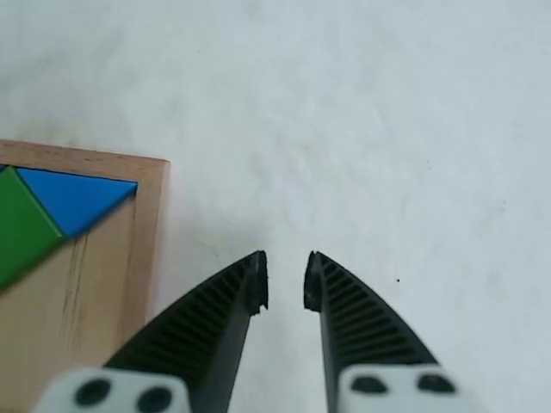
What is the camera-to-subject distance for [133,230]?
0.152 metres

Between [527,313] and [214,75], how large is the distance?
0.158m

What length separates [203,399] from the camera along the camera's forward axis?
0.078 metres

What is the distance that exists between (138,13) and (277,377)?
158 mm

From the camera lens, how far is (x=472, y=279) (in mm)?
156

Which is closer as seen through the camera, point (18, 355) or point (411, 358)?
point (411, 358)

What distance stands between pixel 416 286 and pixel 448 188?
0.135ft

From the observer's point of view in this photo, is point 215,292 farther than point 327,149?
No

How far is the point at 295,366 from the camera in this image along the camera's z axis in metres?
0.156

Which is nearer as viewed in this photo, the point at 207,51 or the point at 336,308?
the point at 336,308

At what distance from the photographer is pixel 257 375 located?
0.156 metres

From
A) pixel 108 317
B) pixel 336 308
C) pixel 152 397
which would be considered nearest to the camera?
pixel 152 397

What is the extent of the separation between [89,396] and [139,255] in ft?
0.278

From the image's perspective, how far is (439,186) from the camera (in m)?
0.157

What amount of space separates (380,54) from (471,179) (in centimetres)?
6.2

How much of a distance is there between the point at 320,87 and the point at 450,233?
0.259 feet

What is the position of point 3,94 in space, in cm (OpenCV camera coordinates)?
(-11.5, -4.6, 15.8)

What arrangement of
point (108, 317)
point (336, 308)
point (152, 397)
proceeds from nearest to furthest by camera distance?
point (152, 397) → point (336, 308) → point (108, 317)

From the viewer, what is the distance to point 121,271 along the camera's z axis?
154 mm

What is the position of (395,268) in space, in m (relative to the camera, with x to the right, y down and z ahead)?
(0.044, 0.025, 0.156)

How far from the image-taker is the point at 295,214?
0.157 metres

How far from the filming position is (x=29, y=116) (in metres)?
0.158

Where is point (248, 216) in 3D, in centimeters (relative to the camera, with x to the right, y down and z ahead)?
(-1.5, 0.4, 15.7)
